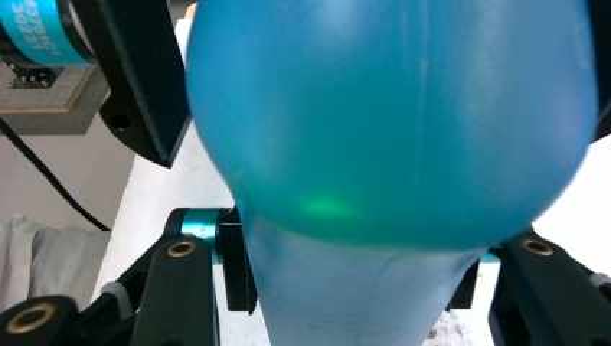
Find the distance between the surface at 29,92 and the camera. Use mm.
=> 1202 millimeters
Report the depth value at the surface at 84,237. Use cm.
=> 38.4 centimeters
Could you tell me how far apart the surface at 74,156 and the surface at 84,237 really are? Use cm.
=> 87.4 centimeters
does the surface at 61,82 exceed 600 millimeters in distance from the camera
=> yes
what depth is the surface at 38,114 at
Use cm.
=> 118.5 centimeters
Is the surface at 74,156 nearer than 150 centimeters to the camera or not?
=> yes
